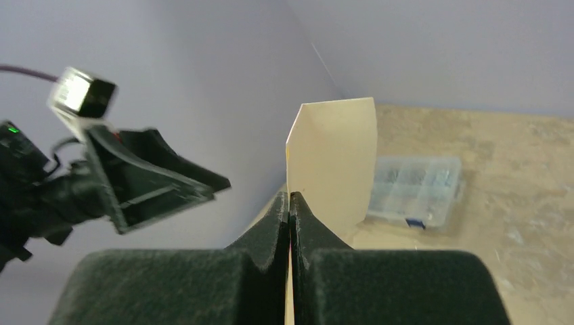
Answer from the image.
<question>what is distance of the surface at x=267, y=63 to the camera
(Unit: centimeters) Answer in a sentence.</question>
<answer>The surface at x=267, y=63 is at a depth of 77.6 centimeters.</answer>
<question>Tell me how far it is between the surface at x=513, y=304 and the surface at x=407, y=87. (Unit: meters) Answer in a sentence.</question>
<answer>Taking depth into account, the surface at x=513, y=304 and the surface at x=407, y=87 are 0.497 meters apart.</answer>
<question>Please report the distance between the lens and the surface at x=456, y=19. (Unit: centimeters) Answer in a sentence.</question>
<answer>Relative to the camera, the surface at x=456, y=19 sits at a depth of 49.7 centimeters.</answer>
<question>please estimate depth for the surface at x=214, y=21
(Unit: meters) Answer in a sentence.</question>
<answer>From where the picture was taken, the surface at x=214, y=21 is about 0.681 meters away.</answer>
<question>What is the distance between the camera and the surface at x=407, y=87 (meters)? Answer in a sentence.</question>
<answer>Measured from the camera, the surface at x=407, y=87 is 0.706 meters away.</answer>
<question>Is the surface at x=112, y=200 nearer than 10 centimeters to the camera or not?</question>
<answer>no</answer>
